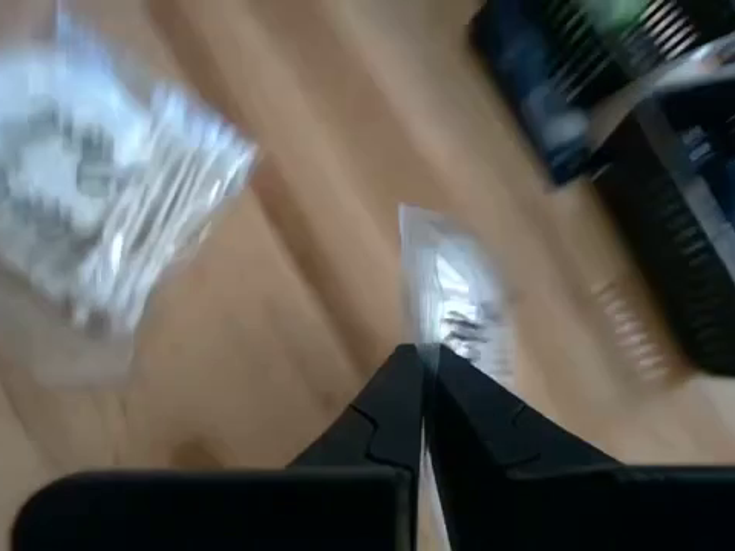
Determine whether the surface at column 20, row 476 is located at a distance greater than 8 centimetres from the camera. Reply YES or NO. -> YES
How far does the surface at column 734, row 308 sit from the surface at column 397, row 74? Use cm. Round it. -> Straight line: 19 centimetres.
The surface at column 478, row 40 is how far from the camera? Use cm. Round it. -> Around 26 centimetres.
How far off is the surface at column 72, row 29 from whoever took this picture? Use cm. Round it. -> Somewhere near 18 centimetres.
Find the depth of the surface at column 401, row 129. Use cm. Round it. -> Estimated at 24 centimetres.
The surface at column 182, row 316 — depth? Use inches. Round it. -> Its depth is about 7 inches.
